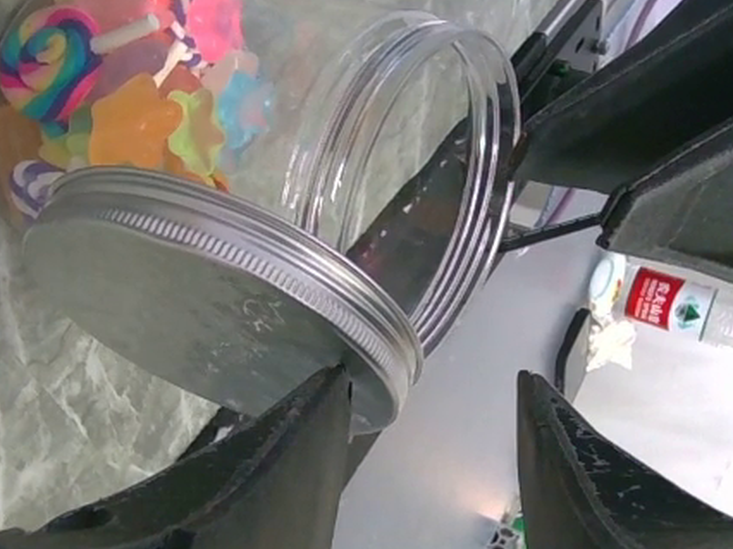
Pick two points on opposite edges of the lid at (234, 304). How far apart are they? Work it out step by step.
Physical size ≈ 7.4 cm
Edge pixels: (46, 207), (405, 394)
Apparent size = √((405 − 46)² + (394 − 207)²) = 405 px
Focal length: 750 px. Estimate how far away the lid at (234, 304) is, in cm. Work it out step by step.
Depth = focal length × physical size / apparent size = 750 × 7.4 / 405 = 13.7 cm
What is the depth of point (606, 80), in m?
0.16
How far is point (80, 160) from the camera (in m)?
0.16
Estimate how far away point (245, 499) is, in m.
0.08
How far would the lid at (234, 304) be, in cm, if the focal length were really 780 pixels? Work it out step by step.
Depth = focal length × physical size / apparent size = 780 × 7.4 / 405 = 14.3 cm
